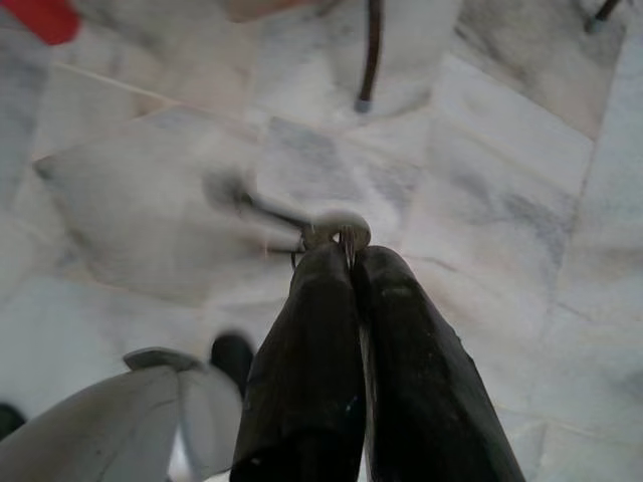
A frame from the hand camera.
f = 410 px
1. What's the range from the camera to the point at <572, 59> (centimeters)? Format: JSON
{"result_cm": 76.7}
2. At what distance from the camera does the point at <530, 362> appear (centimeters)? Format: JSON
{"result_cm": 68.3}
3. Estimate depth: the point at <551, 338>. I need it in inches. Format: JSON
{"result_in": 27.2}
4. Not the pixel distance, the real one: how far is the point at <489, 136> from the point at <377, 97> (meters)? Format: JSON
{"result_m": 0.212}
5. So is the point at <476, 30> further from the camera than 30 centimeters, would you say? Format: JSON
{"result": true}
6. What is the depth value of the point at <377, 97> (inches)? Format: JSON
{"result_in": 27.5}
